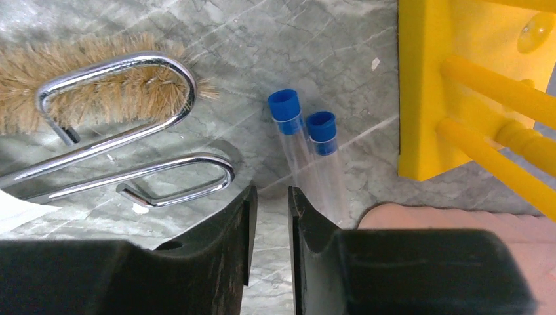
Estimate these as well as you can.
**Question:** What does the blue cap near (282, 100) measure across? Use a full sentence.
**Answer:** From the image, the width of the blue cap near (282, 100) is estimated at 12 mm.

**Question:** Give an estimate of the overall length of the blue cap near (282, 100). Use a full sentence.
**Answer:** Judging from the image, the blue cap near (282, 100) is about 20 mm long.

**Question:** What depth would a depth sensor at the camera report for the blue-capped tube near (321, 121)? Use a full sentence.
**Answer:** The camera is separated from the blue-capped tube near (321, 121) by 133 mm.

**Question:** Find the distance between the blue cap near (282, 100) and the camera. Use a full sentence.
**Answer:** In this image, the depth of the blue cap near (282, 100) is roughly 118 mm.

